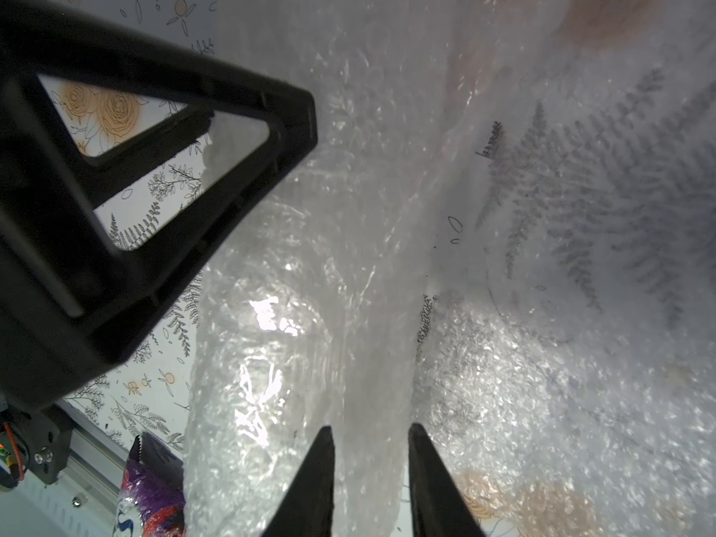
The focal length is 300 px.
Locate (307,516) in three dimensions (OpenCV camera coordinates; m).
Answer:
(-0.011, 0.049, 0.063)

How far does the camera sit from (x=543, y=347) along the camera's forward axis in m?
0.149

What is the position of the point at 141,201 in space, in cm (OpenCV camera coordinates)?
(-15.6, -4.5, 22.2)

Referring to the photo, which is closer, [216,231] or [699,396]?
[216,231]

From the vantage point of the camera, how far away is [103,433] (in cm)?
26.8

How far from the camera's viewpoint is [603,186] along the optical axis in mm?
134

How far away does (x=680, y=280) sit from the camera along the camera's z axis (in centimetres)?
12.8

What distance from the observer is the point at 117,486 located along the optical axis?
0.272m

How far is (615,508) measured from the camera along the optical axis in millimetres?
147

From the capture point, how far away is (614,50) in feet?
0.418

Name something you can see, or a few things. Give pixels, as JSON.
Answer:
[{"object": "bubble wrap", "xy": [287, 326]}]

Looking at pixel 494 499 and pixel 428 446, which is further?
pixel 494 499

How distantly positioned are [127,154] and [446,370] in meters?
0.172

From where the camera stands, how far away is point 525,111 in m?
0.141

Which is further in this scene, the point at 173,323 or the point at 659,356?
the point at 173,323

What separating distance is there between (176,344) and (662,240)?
0.971 feet

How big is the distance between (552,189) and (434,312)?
0.080 metres

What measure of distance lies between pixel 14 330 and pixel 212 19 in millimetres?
201
